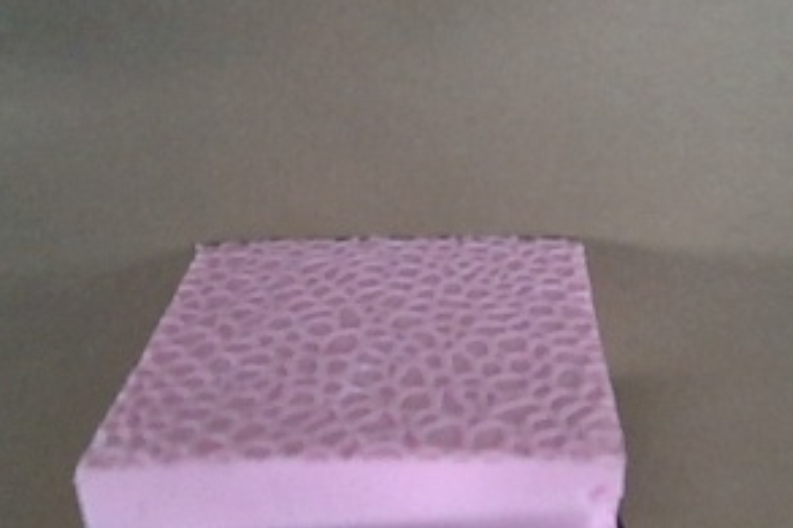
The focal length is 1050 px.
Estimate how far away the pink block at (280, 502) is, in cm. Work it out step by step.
True span ≈ 5.7 cm
Endpoints: (82, 502), (618, 502)
Span in pixels = 618 - 82 = 536 px
Distance from the camera = focal length * true span / span in pixels = 1050 * 5.7 / 536 = 11.2 cm
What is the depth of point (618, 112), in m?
0.159
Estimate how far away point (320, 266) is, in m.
0.155
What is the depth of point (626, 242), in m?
0.165
